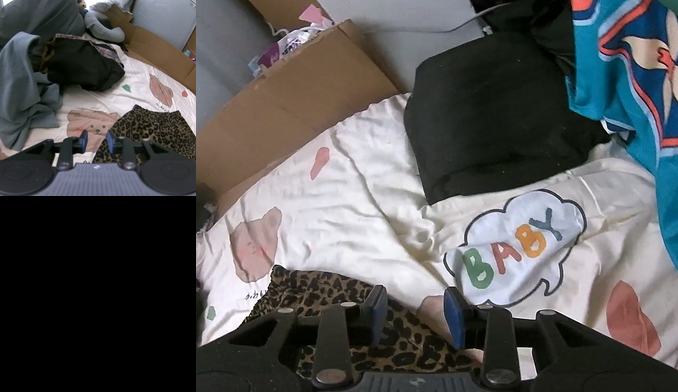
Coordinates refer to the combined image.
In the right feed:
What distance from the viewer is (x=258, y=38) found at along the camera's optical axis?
2.070ft

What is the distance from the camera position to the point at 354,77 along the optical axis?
514 mm

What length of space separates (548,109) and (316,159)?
0.46m

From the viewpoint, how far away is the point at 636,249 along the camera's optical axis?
0.25 m

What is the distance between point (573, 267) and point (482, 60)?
353 millimetres

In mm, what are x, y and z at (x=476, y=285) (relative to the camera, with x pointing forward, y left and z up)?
(309, -45, -99)

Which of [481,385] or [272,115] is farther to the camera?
[272,115]

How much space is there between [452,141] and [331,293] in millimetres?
273

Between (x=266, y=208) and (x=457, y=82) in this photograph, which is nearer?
(x=457, y=82)

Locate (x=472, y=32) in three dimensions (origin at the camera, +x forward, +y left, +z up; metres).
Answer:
(0.492, -0.073, 0.316)

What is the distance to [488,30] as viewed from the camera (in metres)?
0.49

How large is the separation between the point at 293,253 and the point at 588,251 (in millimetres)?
461

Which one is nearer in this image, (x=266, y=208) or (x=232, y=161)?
(x=266, y=208)

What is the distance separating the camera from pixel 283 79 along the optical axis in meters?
0.47

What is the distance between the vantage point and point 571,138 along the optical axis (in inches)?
13.18

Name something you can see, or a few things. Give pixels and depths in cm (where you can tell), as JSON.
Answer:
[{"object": "bright blue patterned cloth", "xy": [674, 115]}, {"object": "folded black garment", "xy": [491, 115], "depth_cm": 39.0}]

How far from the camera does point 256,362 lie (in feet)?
0.16

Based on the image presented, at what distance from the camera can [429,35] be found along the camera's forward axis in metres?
0.49
